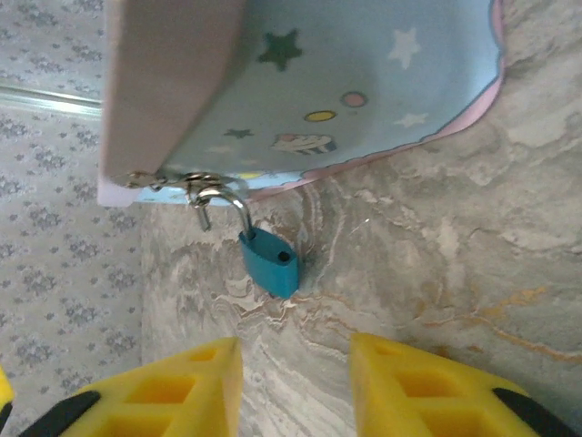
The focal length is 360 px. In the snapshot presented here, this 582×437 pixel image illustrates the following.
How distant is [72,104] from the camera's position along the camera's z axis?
28.01 inches

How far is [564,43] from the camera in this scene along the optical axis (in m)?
0.065

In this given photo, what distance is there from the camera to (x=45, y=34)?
1.863 ft

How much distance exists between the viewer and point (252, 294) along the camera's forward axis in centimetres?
19.0

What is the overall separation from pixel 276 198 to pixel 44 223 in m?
0.652

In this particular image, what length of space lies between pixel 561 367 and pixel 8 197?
79.4 cm

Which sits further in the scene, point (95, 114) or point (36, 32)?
point (95, 114)

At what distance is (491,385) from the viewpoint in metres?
0.065

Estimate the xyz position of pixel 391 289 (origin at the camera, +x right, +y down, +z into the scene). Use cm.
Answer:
(2.8, 2.0, 10.2)

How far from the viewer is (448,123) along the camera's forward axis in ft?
0.272

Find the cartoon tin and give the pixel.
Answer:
(365, 83)

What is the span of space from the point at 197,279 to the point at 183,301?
0.193 ft

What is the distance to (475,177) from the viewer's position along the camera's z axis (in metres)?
0.080

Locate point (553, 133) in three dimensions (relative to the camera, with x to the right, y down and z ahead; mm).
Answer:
(49, -16, 67)

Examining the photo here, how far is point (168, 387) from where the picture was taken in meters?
0.073

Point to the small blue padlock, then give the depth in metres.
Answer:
[270,261], 0.132 metres

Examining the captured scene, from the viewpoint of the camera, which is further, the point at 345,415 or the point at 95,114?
the point at 95,114

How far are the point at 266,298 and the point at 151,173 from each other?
0.303 feet

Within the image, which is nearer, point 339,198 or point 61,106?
point 339,198
